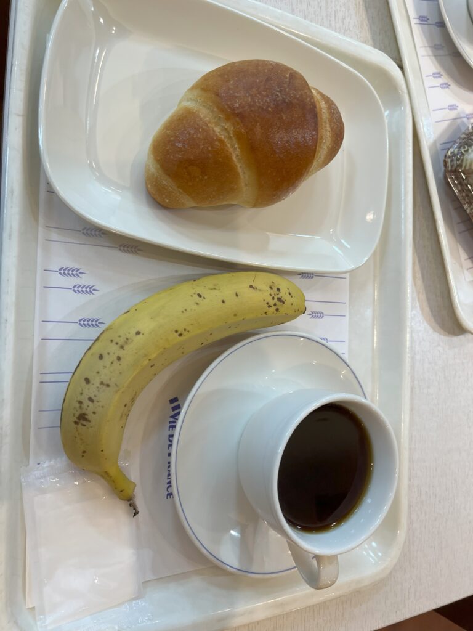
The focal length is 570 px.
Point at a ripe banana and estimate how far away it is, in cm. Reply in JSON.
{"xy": [155, 351], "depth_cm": 31.5}
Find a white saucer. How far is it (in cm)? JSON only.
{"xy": [222, 435], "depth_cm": 35.0}
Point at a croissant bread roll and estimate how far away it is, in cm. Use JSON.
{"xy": [241, 138], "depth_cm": 34.0}
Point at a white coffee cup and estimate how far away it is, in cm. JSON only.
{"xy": [266, 471], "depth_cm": 31.2}
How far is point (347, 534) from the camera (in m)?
0.326
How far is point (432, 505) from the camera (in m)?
0.435
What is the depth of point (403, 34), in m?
0.447
